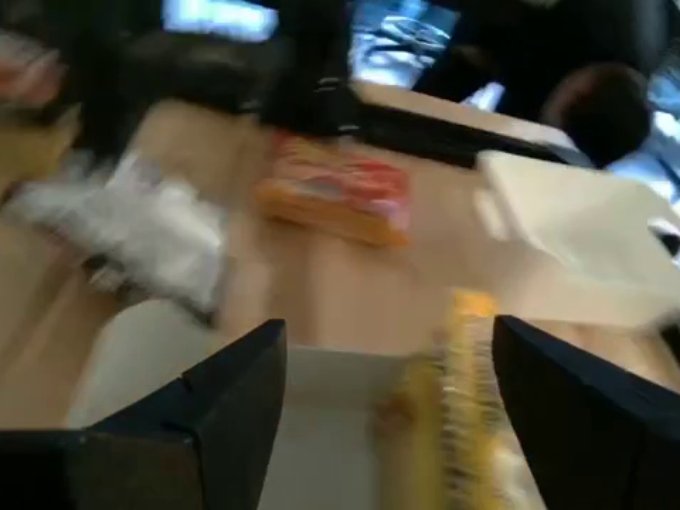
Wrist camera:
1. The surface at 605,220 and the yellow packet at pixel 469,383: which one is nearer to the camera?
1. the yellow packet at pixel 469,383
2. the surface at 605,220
1
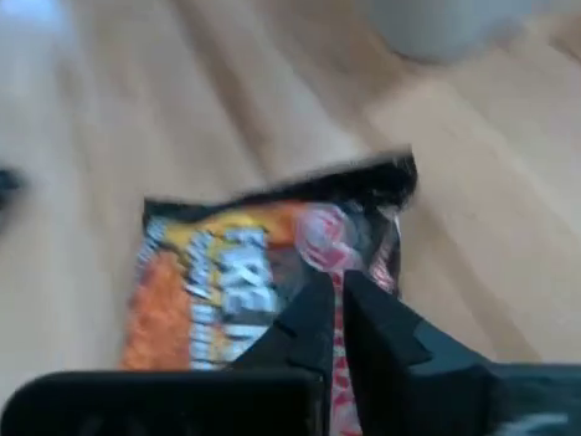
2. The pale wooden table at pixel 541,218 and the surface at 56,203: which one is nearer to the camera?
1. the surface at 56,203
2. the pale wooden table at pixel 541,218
2
